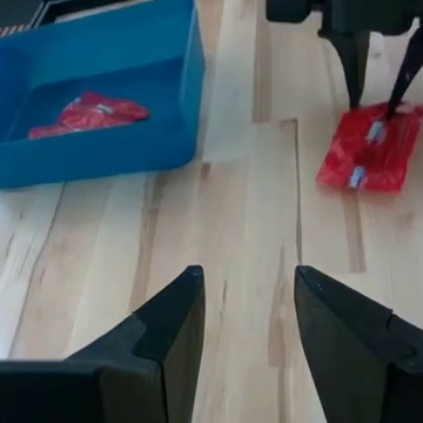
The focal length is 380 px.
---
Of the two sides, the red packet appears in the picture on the right.
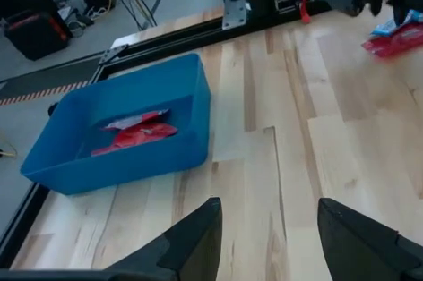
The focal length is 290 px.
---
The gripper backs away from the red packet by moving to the left.
